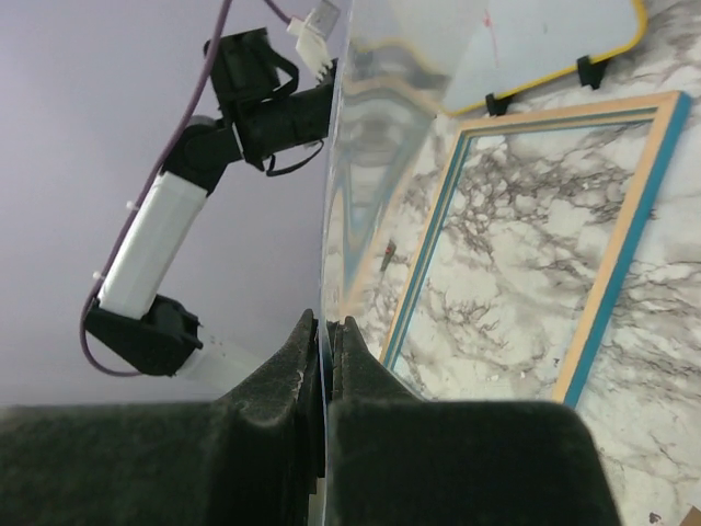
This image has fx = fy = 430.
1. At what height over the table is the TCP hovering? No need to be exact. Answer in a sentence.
I'd estimate 13in.
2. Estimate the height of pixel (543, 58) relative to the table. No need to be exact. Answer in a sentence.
Its height is 2in.
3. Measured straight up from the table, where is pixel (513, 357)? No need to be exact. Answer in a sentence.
It's 0in up.
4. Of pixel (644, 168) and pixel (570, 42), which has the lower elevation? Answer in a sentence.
It's pixel (644, 168).
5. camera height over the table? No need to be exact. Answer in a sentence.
The camera is at 16in.
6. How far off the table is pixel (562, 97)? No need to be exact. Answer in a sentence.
It's 0in up.
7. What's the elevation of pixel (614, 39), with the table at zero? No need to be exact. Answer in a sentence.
Its height is 2in.
